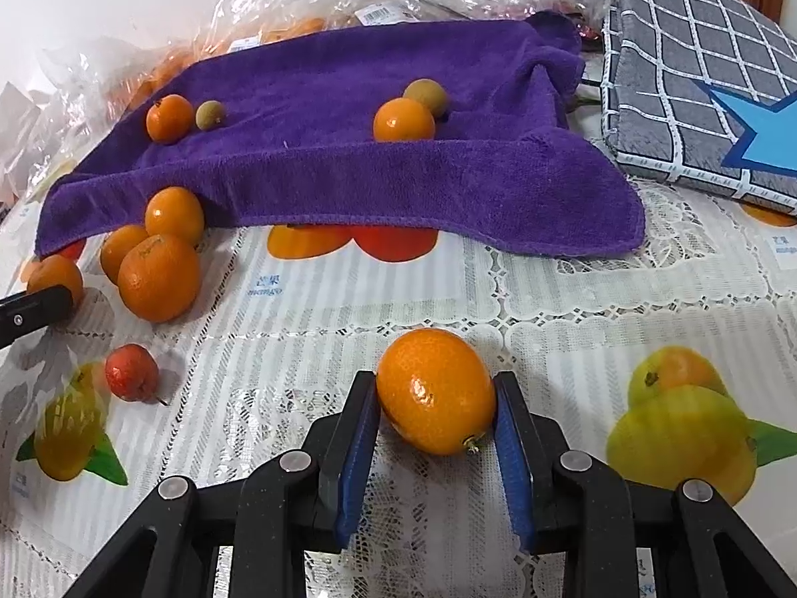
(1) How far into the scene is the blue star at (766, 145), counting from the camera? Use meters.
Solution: Roughly 0.172 m.
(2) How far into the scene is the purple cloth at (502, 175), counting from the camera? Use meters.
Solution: Roughly 0.149 m.
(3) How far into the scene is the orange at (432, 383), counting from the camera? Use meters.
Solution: Roughly 0.102 m.
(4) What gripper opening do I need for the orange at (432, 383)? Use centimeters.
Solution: 2.9 cm, roughly.
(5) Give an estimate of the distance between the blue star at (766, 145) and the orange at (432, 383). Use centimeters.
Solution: Estimated: 23.0 cm.
